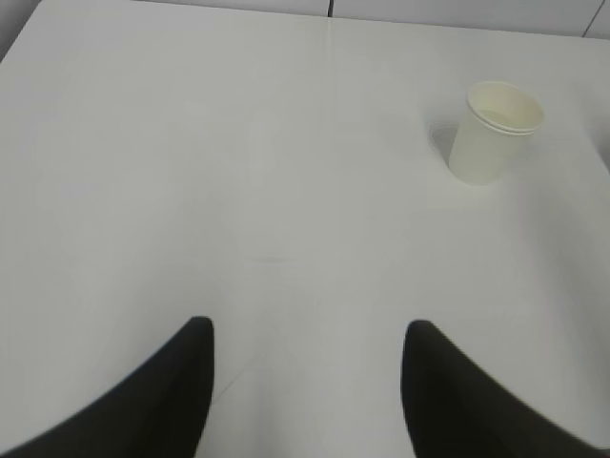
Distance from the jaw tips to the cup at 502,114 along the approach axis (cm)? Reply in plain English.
The gripper's remaining advance to be level with the cup at 502,114 is 39cm.
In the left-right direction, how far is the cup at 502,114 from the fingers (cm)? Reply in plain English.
The left-right offset of the cup at 502,114 with respect to the end effector is 20cm right.
